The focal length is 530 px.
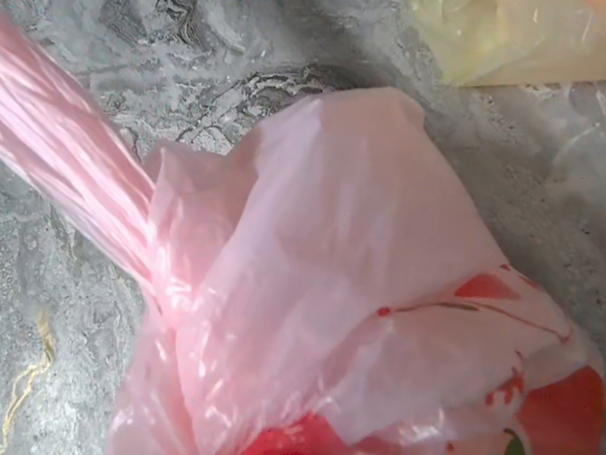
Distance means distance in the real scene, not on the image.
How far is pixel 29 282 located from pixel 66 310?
1.22 inches

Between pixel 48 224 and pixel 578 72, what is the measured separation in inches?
11.66

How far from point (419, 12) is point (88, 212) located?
224 millimetres

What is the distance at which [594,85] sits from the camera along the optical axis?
0.992 feet

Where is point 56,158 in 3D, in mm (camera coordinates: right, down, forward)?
(-59, -16, 117)

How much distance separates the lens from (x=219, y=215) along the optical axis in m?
0.125

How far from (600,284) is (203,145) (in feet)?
0.694

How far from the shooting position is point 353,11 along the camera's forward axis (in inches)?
12.93

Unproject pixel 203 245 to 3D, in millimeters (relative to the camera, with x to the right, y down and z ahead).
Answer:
(-24, 4, 119)

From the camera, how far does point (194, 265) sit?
0.117m

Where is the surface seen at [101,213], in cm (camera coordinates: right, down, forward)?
(-4.8, -0.3, 11.8)

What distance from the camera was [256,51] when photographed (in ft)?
1.071

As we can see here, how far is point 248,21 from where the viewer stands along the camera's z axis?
333mm

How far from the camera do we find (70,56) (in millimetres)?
339

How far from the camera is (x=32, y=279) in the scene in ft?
0.964

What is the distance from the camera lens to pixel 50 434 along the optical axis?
269 mm

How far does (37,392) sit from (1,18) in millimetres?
218
